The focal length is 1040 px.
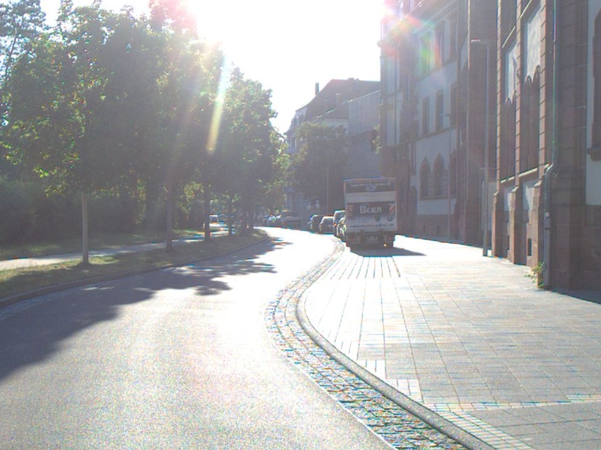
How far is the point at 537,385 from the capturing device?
363 inches

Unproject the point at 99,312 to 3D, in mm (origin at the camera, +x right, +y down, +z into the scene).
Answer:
(-2999, 1250, 15359)

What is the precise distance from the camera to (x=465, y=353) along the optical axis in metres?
11.3

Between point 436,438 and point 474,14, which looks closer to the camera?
point 436,438

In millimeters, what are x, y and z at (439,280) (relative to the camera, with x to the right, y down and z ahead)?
(2864, 1102, 21613)

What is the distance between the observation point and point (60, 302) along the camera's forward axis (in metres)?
17.1

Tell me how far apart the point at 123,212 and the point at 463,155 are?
64.8ft

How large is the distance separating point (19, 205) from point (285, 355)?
2960cm

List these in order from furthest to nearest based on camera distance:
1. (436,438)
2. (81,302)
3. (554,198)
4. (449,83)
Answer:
(449,83) → (554,198) → (81,302) → (436,438)

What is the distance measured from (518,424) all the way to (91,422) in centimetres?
313

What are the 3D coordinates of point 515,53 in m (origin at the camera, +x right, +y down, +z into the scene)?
(6.72, -5.12, 32.99)

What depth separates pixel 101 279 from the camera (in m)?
23.3

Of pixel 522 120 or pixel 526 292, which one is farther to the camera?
pixel 522 120

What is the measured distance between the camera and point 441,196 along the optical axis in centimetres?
6910

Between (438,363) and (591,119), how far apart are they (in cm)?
1002

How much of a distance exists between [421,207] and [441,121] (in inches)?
276

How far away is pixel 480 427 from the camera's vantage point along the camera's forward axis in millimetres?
7703

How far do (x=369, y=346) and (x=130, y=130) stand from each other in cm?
1596

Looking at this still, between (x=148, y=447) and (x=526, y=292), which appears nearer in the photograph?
(x=148, y=447)

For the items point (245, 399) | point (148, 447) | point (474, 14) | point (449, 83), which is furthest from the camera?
point (449, 83)

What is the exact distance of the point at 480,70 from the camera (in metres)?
51.5

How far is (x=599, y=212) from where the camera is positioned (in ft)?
62.0

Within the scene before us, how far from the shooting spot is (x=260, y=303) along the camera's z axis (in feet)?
56.8
